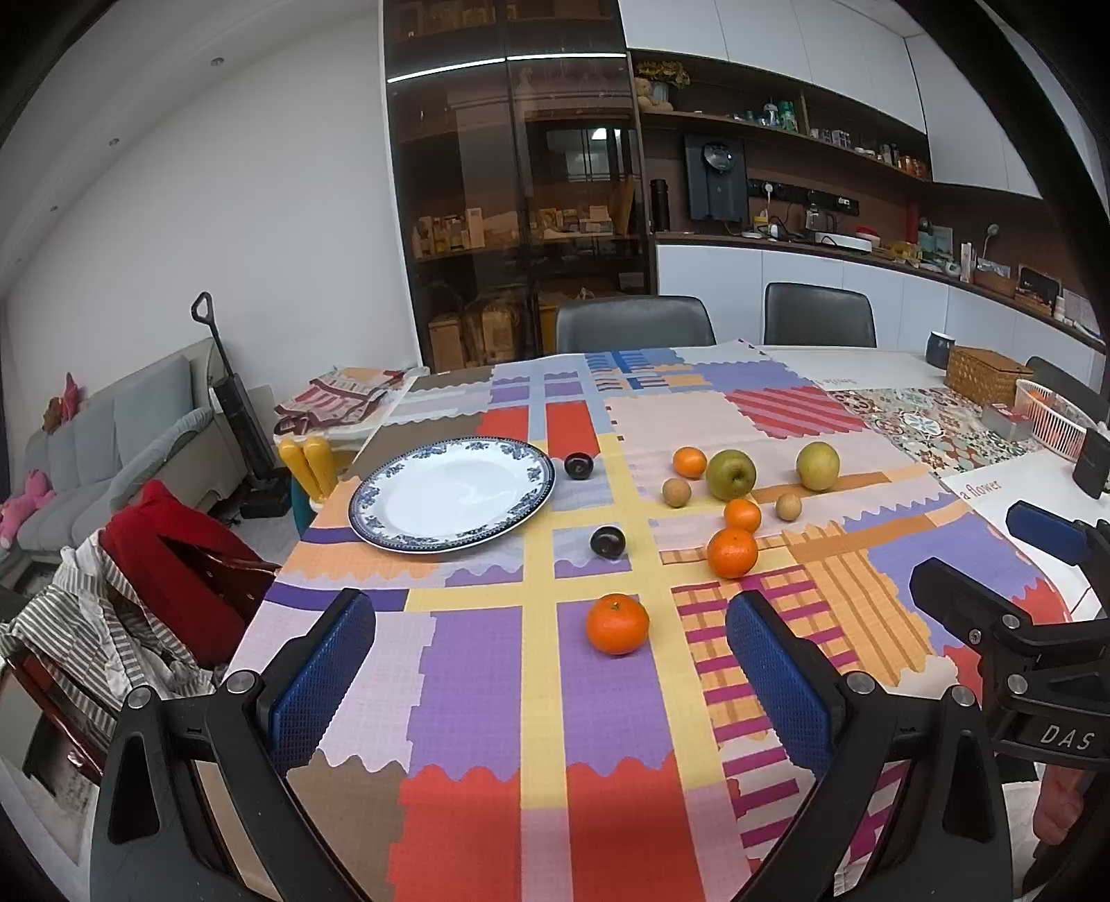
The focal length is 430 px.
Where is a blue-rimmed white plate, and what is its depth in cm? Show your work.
Pixel: (452, 492)
Edge pixels: (350, 520), (554, 469)
Apparent size = √((554 - 350)² + (520 - 469)²) = 210 px
True size ≈ 21.8 cm
Distance from the camera = focal length · true size / apparent size = 430 · 21.8 / 210 = 44.6 cm
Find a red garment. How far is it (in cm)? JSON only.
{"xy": [209, 628], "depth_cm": 39.8}
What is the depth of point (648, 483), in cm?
43.1
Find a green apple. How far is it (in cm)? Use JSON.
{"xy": [730, 474], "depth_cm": 36.9}
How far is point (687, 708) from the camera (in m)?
0.220
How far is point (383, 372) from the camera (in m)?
1.648
